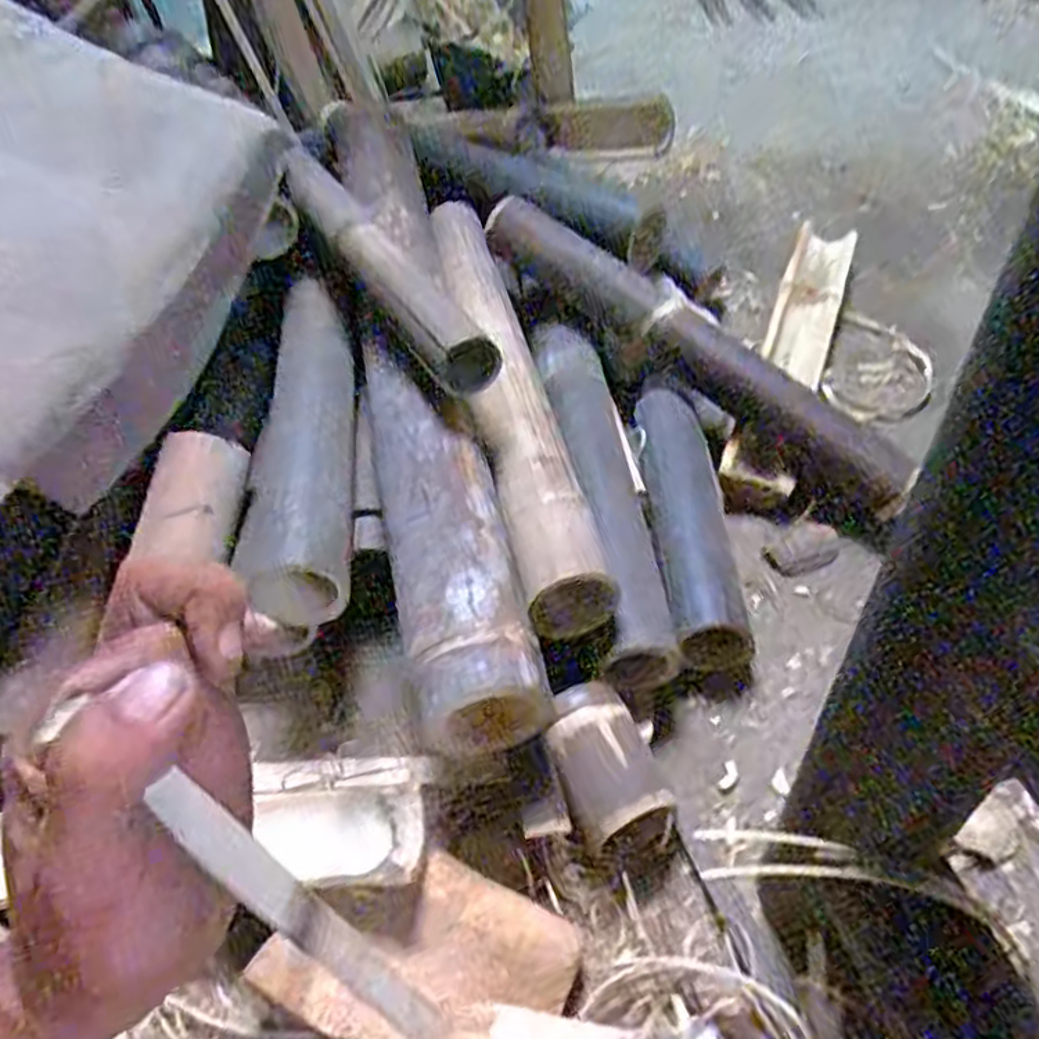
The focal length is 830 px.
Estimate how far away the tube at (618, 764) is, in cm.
56.6
